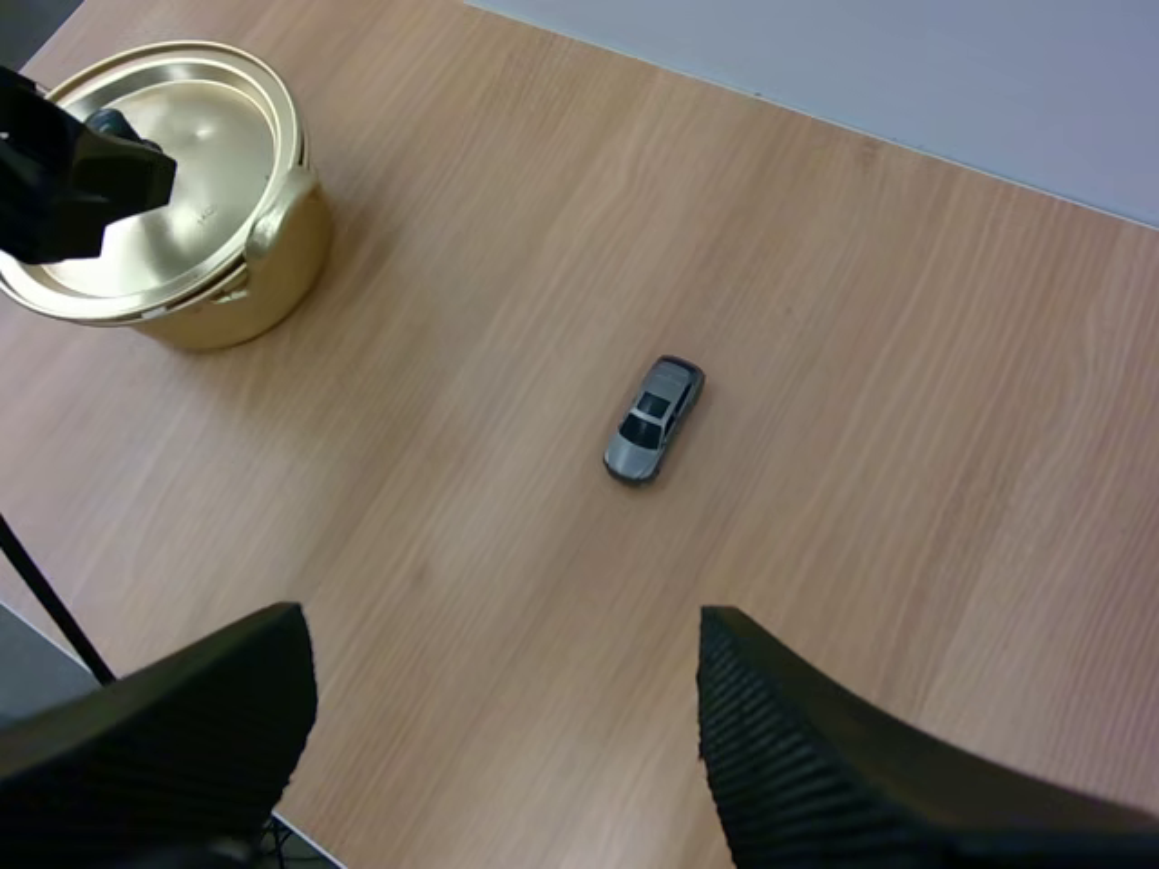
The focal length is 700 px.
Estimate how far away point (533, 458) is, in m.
0.35
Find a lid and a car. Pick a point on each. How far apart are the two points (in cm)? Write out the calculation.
Lid: at (207, 100), depth ≈ 36.6 cm
Car: at (674, 381), depth ≈ 33.2 cm
Gap across the image ≈ 28.5 cm
Depth gap = 36.6 - 33.2 = 3.4 cm
Straight-line distance = √(gap across the image² + depth gap²) = √(28.5² + 3.4²) = 28.7 cm
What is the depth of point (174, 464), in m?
0.38
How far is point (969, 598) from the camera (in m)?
0.30
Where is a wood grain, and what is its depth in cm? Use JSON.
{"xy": [911, 471], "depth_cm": 32.5}
